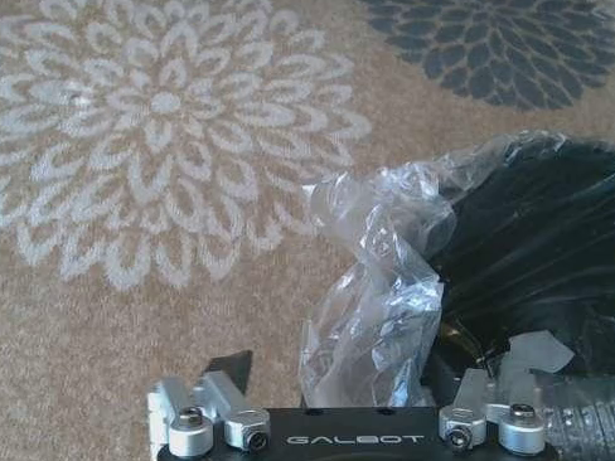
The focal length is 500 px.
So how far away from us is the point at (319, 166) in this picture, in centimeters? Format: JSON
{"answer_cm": 54.1}
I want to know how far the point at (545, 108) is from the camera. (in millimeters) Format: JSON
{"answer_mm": 633}
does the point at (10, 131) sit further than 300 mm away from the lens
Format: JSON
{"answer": true}
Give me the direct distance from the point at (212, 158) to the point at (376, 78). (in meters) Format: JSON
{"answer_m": 0.233}
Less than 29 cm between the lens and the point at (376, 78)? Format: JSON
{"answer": false}
